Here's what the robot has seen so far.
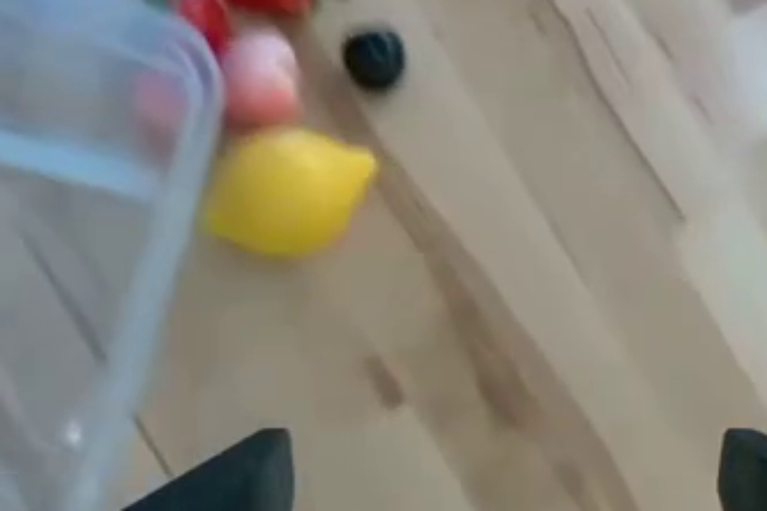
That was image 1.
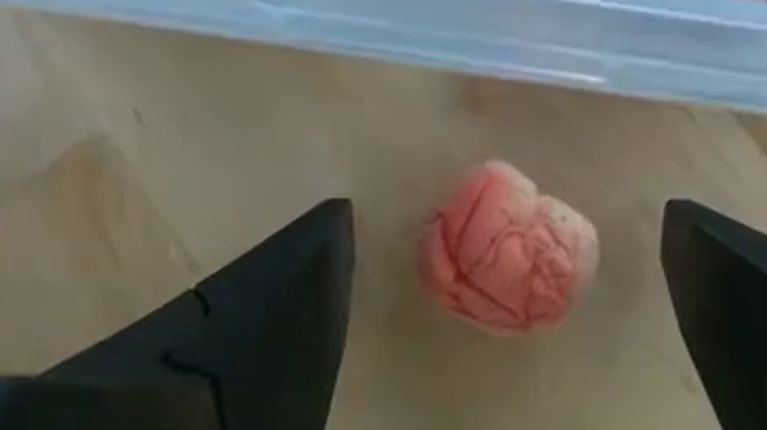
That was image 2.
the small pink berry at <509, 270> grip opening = 2.2 cm
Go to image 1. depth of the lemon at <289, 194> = 25.3 cm
